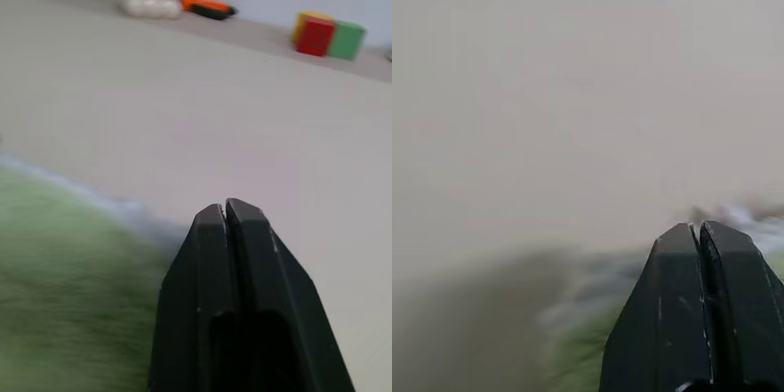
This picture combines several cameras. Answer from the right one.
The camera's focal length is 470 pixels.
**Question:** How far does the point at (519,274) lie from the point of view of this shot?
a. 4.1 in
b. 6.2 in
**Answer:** a.

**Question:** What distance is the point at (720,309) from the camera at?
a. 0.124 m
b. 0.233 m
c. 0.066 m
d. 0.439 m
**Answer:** c.

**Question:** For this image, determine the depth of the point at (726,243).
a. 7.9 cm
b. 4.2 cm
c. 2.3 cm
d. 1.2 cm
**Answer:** a.

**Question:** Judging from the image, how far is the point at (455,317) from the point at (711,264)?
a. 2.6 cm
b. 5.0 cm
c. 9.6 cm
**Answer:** b.

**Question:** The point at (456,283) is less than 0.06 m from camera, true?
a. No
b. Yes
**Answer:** a.

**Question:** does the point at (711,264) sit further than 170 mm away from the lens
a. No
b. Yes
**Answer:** a.

